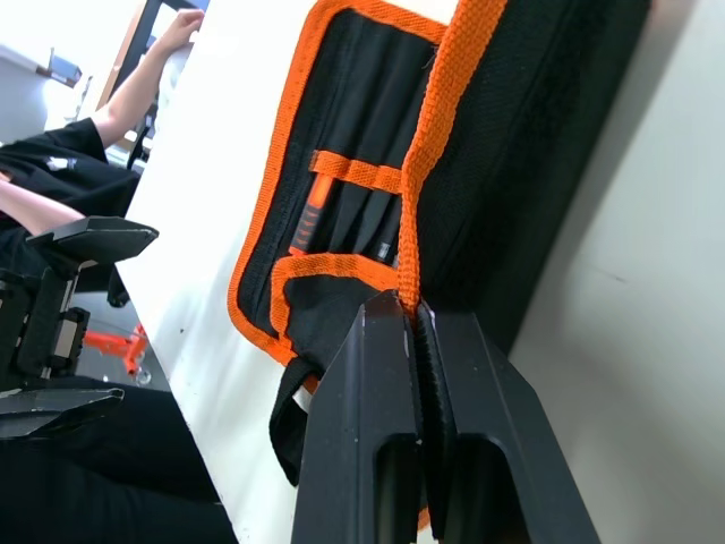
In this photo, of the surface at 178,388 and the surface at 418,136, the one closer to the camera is the surface at 418,136.
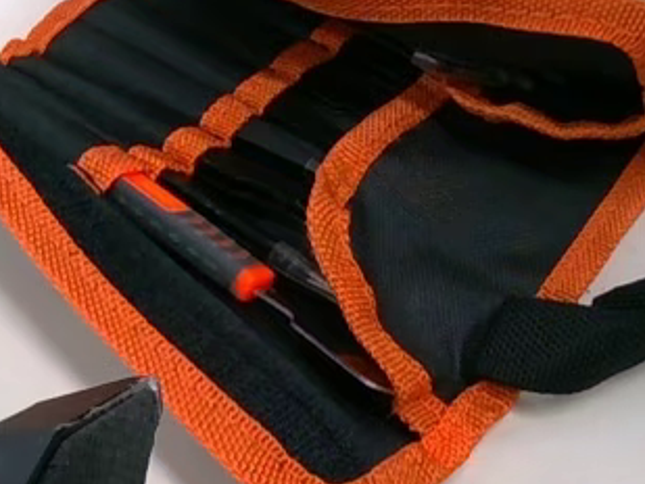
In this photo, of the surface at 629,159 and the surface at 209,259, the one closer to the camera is the surface at 209,259.
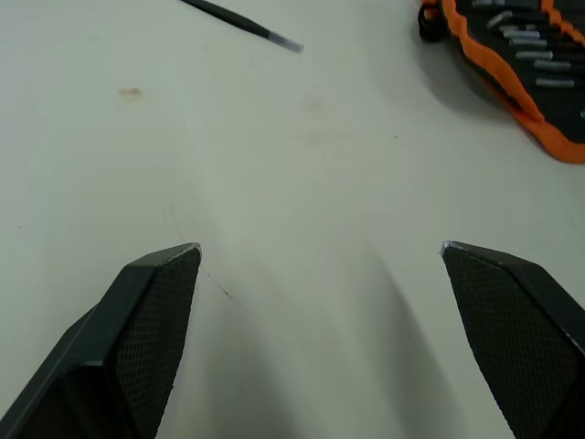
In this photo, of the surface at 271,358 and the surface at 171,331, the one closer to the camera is the surface at 171,331.
